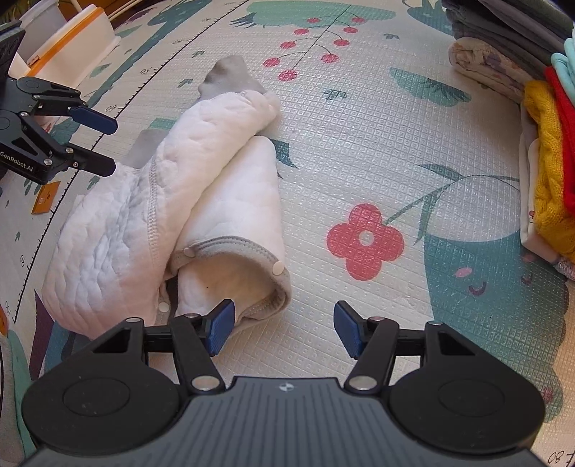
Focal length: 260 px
[request] When you look at this photo, can you tell me which of the two, the surface at 202,130 or the surface at 358,348, is positioned farther away from the camera that took it? Answer in a sentence.
[reply] Of the surface at 202,130 and the surface at 358,348, the more distant from the viewpoint is the surface at 202,130.
[request] i need the depth for the surface at 240,325
In centimetres, please. Answer in a sentence.
[reply] The camera is separated from the surface at 240,325 by 17.9 cm.
[request] How much more distant than the surface at 278,367 is the surface at 58,232 in centimetres? Answer in a sentence.
[reply] The additional distance from the camera to the surface at 58,232, beyond the surface at 278,367, is 10.2 cm.
[request] I need to know which of the surface at 79,343 and the surface at 187,442 is farther from the camera. Answer in a sentence.
[reply] Between the surface at 79,343 and the surface at 187,442, the greater distance from the camera belongs to the surface at 79,343.
[request] I need the actual distance from the surface at 202,130 to the surface at 278,367, not the on-screen one. In centimetres, please. Answer in a sentence.
[reply] As the crow flies, the surface at 202,130 to the surface at 278,367 is 18.2 cm.
